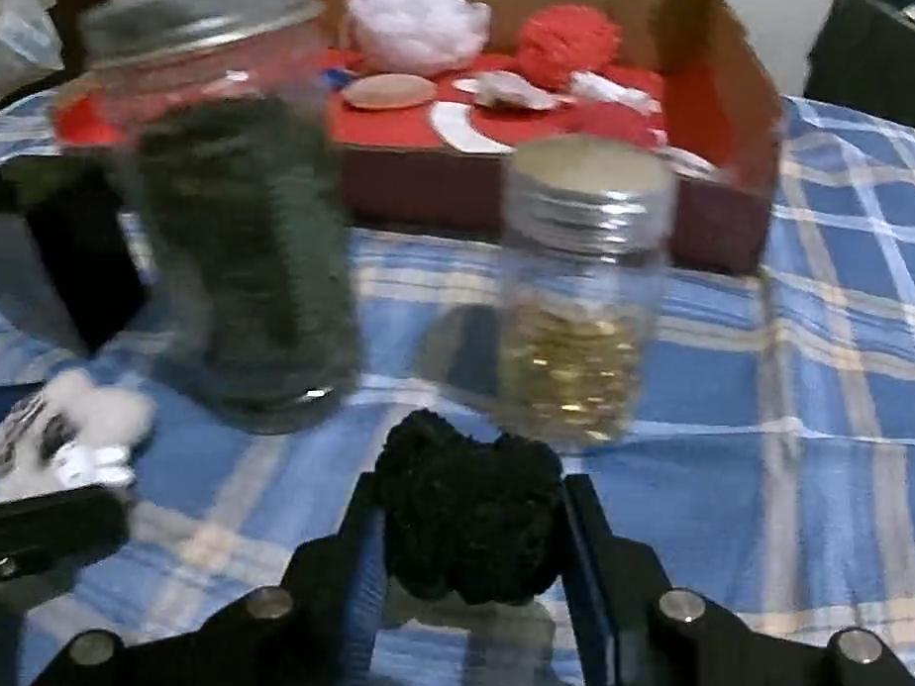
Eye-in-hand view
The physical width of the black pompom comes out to 1.3 inches.
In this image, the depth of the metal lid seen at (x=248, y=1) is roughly 4.0 inches.
